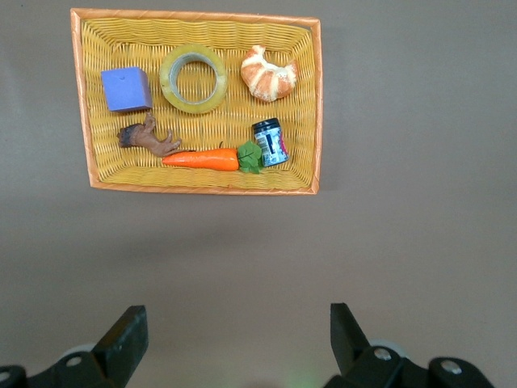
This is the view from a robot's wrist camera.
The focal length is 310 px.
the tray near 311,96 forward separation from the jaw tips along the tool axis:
39.2 centimetres
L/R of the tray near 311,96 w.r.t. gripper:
Right
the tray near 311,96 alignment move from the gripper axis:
10.2 centimetres right / 18.4 centimetres up
